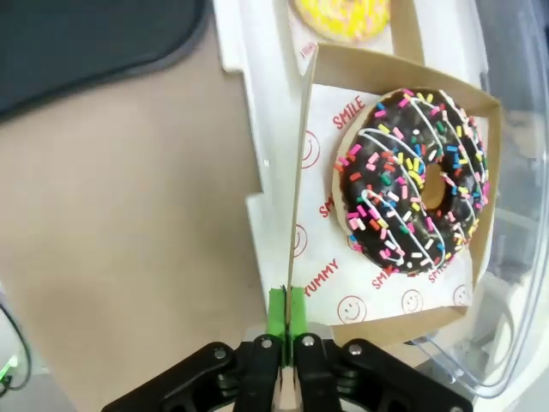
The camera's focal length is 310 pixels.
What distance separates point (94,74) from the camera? 192 mm
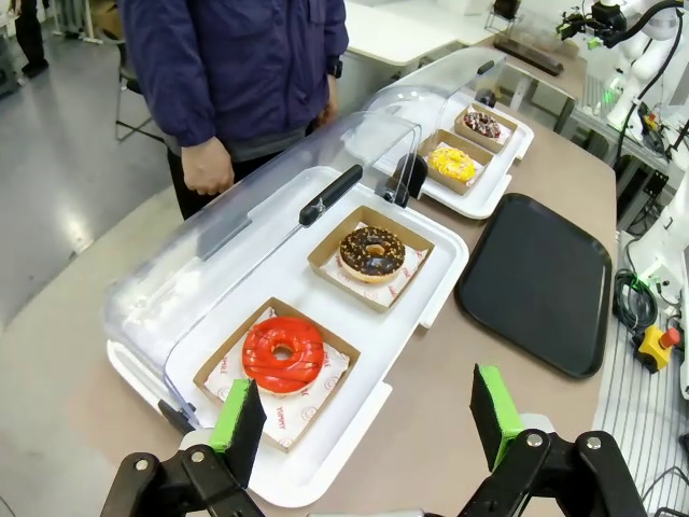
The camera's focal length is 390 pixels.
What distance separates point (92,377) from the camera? 398 mm
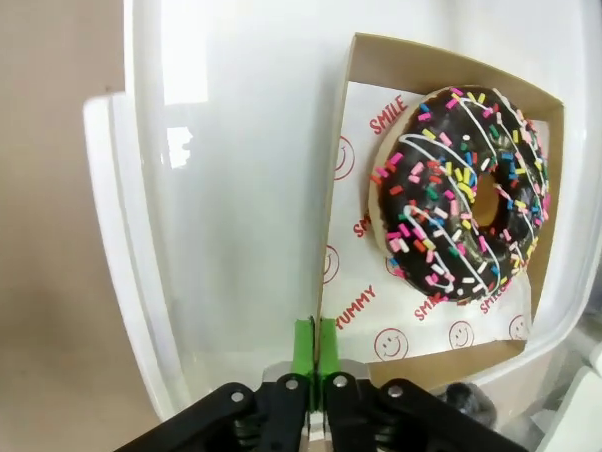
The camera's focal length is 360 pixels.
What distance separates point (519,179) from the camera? 142 mm
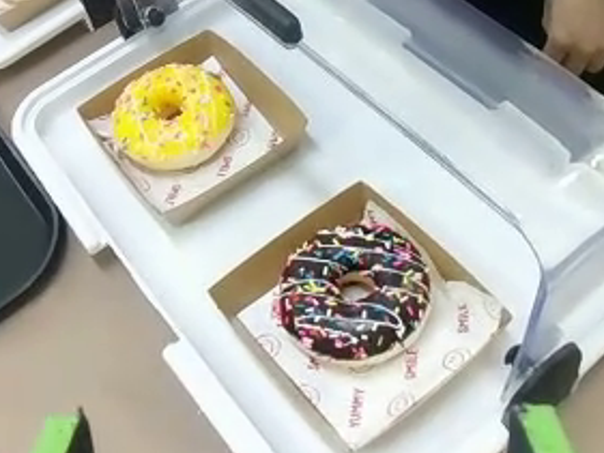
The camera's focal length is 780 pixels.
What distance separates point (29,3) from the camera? 691 mm
